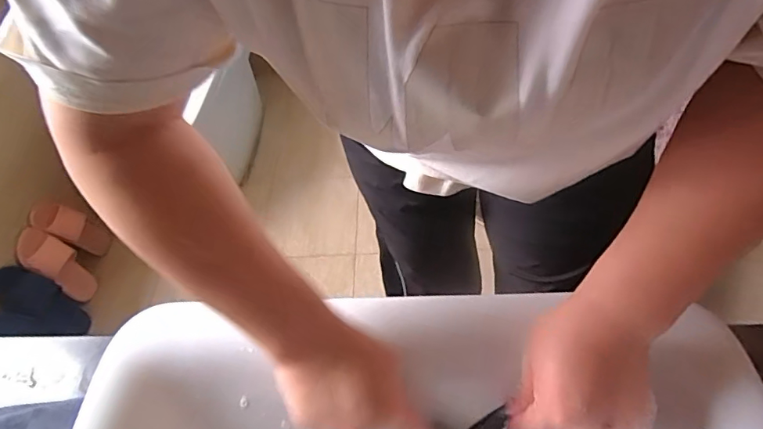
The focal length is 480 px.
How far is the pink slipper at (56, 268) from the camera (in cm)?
139.7
